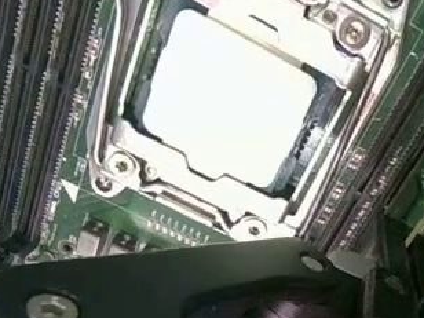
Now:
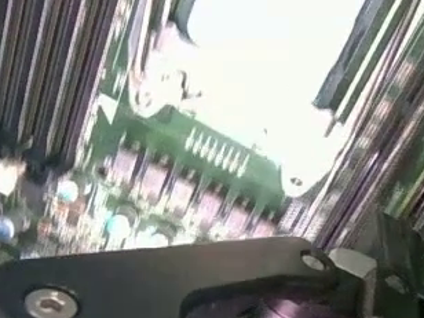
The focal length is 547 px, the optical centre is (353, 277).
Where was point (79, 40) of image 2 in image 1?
[38, 131]
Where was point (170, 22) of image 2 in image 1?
[125, 116]
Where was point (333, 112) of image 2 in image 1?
[288, 198]
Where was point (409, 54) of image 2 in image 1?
[359, 144]
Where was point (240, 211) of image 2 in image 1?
hidden
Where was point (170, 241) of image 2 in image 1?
hidden
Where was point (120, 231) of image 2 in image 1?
hidden
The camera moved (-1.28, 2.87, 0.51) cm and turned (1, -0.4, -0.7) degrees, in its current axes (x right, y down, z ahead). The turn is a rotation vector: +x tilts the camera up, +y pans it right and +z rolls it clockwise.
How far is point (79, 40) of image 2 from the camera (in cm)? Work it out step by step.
Same point in image 1: (38, 131)
Lens distortion: small
With the camera's turn undone = (38, 131) rotated by (-1, 0.4, 0.7) degrees = (46, 138)
Parallax in y = 138 − 40 = 98 px
Pixels from centre = 138 − 277 = -139 px
Depth = (focal length × move down − pixels from centre × move ahead) / parallax = (547 × 2.87 − (-139) × 0.51) / 98 = (1569.89 − (-70.89)) / 98 = 1640.78 / 98 = 16.7 cm
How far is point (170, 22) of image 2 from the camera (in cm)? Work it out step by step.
Same point in image 1: (125, 116)
Lens distortion: small
With the camera's turn undone = (125, 116) rotated by (-1, 0.4, 0.7) degrees = (133, 124)
Parallax in y = 124 − 22 = 102 px
Pixels from centre = 124 − 277 = -153 px
Depth = (focal length × move down − pixels from centre × move ahead) / parallax = (547 × 2.87 − (-153) × 0.51) / 102 = (1569.89 − (-78.03)) / 102 = 1647.92 / 102 = 16.2 cm
